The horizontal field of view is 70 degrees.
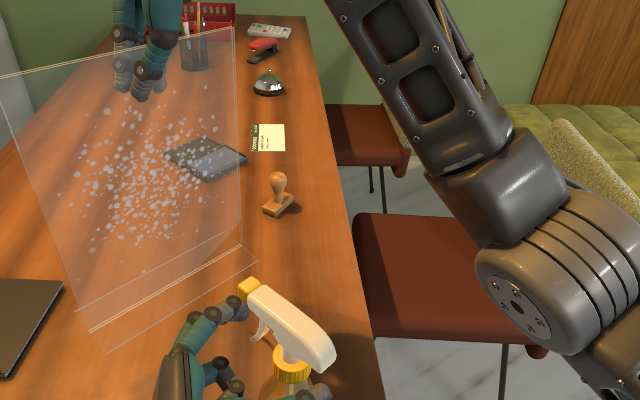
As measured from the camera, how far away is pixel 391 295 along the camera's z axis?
42.36 inches

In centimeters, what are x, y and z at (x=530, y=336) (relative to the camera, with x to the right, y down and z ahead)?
(17.0, 11.0, 37.2)

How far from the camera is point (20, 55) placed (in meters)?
2.031

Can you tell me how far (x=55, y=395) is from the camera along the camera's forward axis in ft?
1.758

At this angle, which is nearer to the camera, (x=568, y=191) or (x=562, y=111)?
(x=568, y=191)

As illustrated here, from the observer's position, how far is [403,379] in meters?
1.415

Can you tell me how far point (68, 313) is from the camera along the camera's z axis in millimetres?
630

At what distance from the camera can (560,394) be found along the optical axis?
1403 millimetres

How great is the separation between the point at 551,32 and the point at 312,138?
5.550 ft

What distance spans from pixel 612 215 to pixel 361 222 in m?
0.973

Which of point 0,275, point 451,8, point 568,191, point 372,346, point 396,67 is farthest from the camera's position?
point 451,8

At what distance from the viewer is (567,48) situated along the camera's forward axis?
7.227ft

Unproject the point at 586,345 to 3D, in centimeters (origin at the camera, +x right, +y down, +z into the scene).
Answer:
(18.9, 10.3, 32.7)

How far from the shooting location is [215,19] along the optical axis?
1.771 m

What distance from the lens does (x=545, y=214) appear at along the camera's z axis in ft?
1.108

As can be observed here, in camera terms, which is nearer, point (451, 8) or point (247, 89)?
point (247, 89)

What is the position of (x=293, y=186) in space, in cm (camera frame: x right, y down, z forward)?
(-5.2, -2.7, 90.5)

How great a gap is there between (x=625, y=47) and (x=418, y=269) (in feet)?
6.135

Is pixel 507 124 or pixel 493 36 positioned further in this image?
pixel 493 36

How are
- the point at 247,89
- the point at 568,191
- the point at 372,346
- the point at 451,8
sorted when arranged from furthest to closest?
the point at 451,8 > the point at 247,89 > the point at 372,346 > the point at 568,191

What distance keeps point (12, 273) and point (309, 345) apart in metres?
0.563

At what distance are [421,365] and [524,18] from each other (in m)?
1.634

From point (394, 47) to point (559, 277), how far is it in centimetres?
19.3
